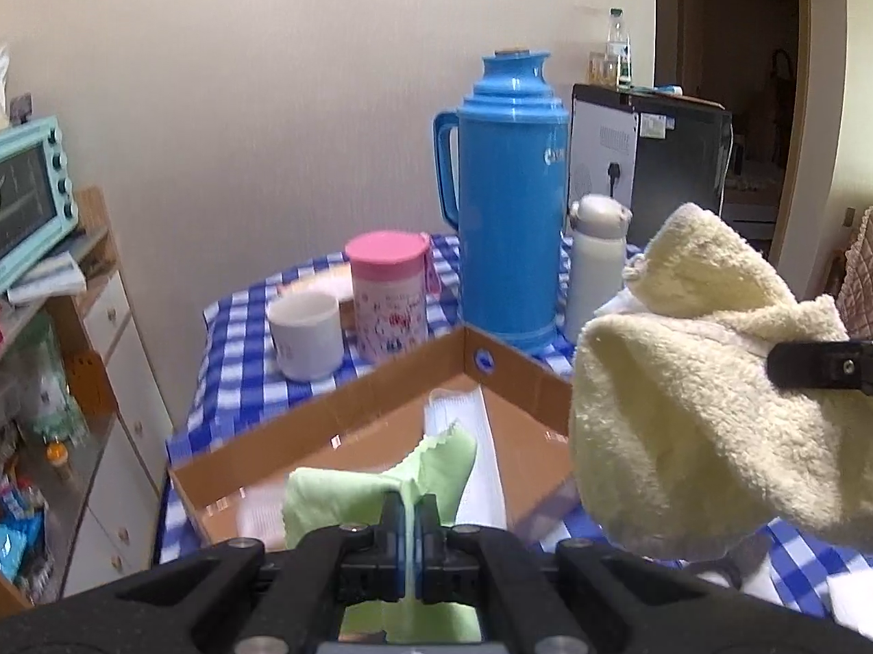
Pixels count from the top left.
> Checking: how far is the thin green cloth seen at <358, 485> from my camera right now in cm? Number only.
15.1
> Which has the lower depth value, the white mug seen at <307, 336> or the open cardboard box seen at <316, 417>?
open cardboard box
> Can you estimate how wide the white mug seen at <307, 336> actually is in cm? Number only.
7.7
> If I drew a straight line from the yellow towel seen at <714, 417> to the thin green cloth seen at <358, 485>, how long would it be in cm? Number only.
12.9
> what is distance of the yellow towel seen at <714, 417> to the camera
Measure in cm. Number only.
16.3
